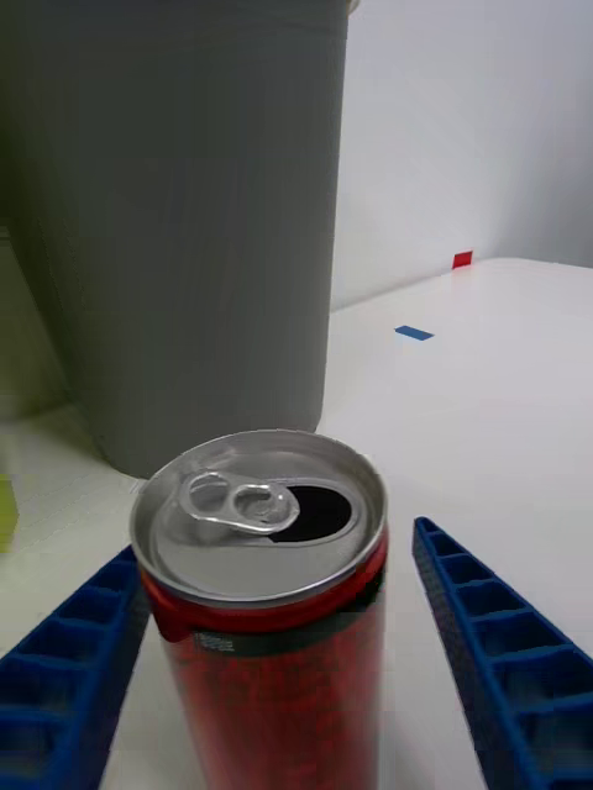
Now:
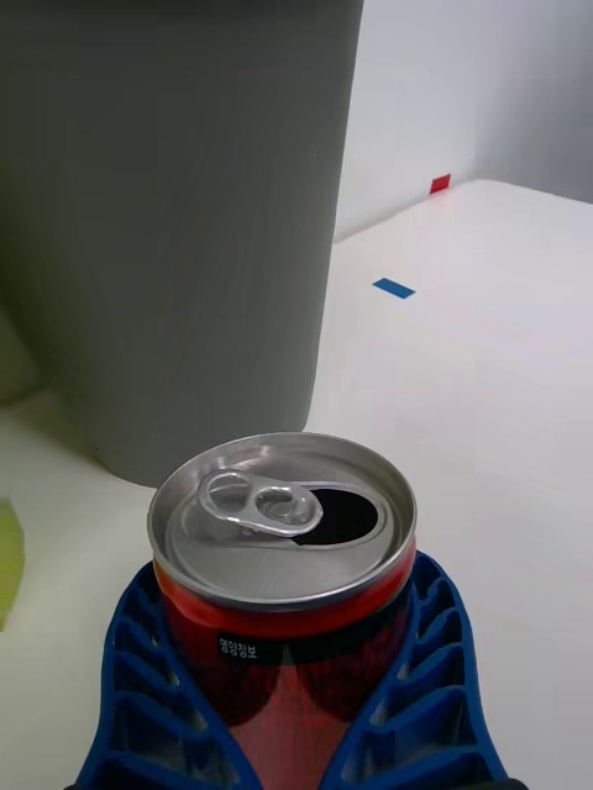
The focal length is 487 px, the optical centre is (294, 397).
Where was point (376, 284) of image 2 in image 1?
[396, 330]
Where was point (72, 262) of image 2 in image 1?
[86, 209]
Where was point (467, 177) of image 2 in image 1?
[489, 254]
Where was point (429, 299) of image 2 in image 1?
[448, 340]
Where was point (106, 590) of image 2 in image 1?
[87, 561]
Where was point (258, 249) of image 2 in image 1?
[254, 210]
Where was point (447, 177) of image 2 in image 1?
[469, 253]
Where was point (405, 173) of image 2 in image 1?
[427, 245]
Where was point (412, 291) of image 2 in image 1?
[430, 335]
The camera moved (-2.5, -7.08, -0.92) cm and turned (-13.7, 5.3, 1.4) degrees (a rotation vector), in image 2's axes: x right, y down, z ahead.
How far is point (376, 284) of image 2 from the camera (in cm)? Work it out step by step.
Same point in image 1: (396, 330)
Lens distortion: small
Without the rotation = (396, 330) rotated by (13.7, -5.3, -1.4) degrees = (351, 205)
Parallax in y = 205 - 284 = -79 px
Pixels from centre = 205 - 397 = -192 px
Depth = (focal length * move down - pixels from centre * move ahead) / parallax = (487 * (-7.08) - (-192) * (-0.92)) / (-79) = (-3447.96 - 176.64) / (-79) = -3624.6 / (-79) = 45.9 cm
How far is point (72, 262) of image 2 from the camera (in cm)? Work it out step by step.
Same point in image 1: (86, 209)
Lens distortion: small
Without the rotation = (86, 209) rotated by (13.7, -5.3, -1.4) degrees = (-11, 51)
Parallax in y = 51 - 262 = -211 px
Pixels from centre = 51 - 397 = -346 px
Depth = (focal length * move down - pixels from centre * move ahead) / parallax = (487 * (-7.08) - (-346) * (-0.92)) / (-211) = (-3447.96 - 318.32) / (-211) = -3766.28 / (-211) = 17.8 cm
